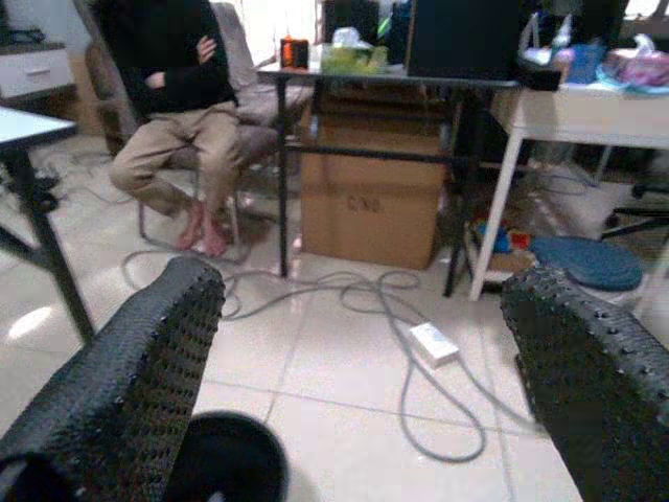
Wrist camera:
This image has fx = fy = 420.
distance from camera to the spot at 166,197 = 144 centimetres
the spot at 329,55 range from camera = 114 centimetres
the spot at 432,426–the spot at 516,292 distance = 100 centimetres
